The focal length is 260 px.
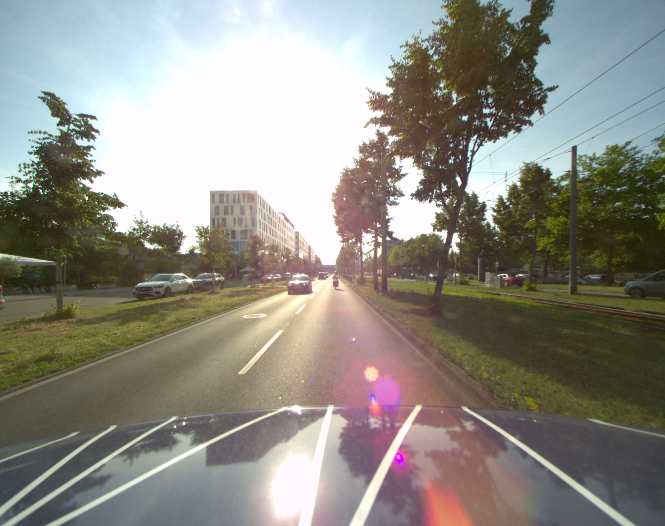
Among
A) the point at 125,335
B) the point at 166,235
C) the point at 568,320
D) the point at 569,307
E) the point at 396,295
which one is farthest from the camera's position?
the point at 166,235

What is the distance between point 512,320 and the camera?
321 inches

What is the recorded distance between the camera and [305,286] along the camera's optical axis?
2068 cm

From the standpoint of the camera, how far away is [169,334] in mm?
7253

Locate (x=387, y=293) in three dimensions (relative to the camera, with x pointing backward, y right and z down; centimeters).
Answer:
(-1755, 372, 213)

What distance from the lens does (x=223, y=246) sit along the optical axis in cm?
1954

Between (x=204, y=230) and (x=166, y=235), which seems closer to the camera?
(x=204, y=230)

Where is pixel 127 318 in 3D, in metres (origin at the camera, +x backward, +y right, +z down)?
(-9.39, -7.52, 2.04)

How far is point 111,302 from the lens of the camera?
1564 centimetres

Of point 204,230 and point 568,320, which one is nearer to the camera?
point 568,320

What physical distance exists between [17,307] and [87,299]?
360 cm

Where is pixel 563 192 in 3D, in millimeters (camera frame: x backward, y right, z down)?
(-30319, 26411, -7927)

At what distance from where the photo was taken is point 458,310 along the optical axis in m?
10.2

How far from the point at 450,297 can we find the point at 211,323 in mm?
12405

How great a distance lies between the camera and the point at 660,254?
34344mm

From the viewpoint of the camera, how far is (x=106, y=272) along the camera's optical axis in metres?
26.3

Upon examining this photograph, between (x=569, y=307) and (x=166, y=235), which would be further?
(x=166, y=235)

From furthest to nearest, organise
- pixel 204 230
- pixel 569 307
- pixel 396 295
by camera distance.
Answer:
pixel 204 230 > pixel 396 295 > pixel 569 307

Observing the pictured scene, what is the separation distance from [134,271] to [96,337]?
31856 millimetres

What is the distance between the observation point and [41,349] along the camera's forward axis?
5.68 meters

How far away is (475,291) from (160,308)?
2011 centimetres

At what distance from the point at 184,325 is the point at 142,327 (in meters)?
1.12

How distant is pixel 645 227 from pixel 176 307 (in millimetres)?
39079
